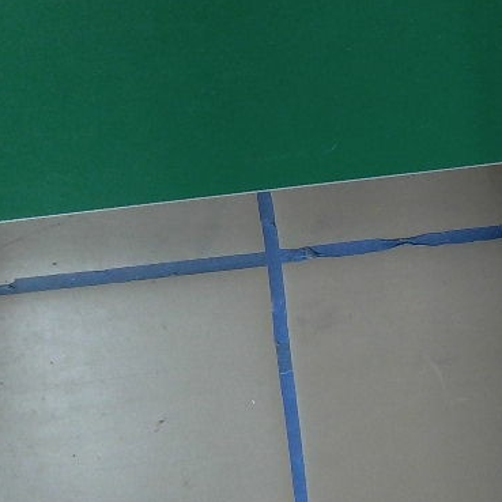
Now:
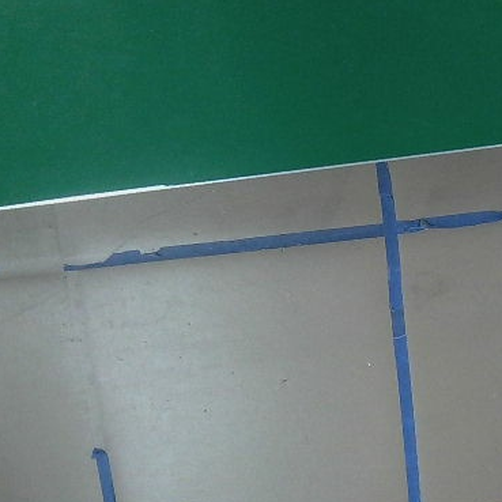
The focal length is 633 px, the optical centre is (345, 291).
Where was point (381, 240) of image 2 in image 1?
[263, 269]
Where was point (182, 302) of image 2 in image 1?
[43, 339]
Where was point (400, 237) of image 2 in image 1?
[284, 266]
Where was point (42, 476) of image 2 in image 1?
out of view
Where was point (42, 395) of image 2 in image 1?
out of view
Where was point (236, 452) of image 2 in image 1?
[109, 499]
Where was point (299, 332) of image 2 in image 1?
[176, 369]
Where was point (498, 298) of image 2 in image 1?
[389, 330]
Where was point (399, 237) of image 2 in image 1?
[282, 266]
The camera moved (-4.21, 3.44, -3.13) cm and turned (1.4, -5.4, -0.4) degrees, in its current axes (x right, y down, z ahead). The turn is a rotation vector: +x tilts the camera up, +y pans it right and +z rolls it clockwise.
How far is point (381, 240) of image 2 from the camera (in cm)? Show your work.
In image 1: (263, 269)
Lens distortion: small
With the camera's turn undone = (263, 269) rotated by (-1.4, 5.4, 0.4) degrees = (323, 284)
Disparity in x = 323 − 381 = -58 px
Pixels from centre = 323 − 345 = -22 px
Depth = (focal length × move right − pixels from centre × move ahead) ÷ disparity = (633 × (-4.21) − (-22) × (-3.13)) ÷ (-58) = (-2664.93 − 68.86) ÷ (-58) = -2733.79 ÷ (-58) = 47.1 cm
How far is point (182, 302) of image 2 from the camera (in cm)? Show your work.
In image 1: (43, 339)
Lens distortion: small
With the camera's turn undone = (43, 339) rotated by (-1.4, 5.4, 0.4) degrees = (112, 351)
Disparity in x = 112 − 182 = -70 px
Pixels from centre = 112 − 345 = -233 px
Depth = (focal length × move right − pixels from centre × move ahead) ÷ disparity = (633 × (-4.21) − (-233) × (-3.13)) ÷ (-70) = (-2664.93 − 729.29) ÷ (-70) = -3394.22 ÷ (-70) = 48.5 cm
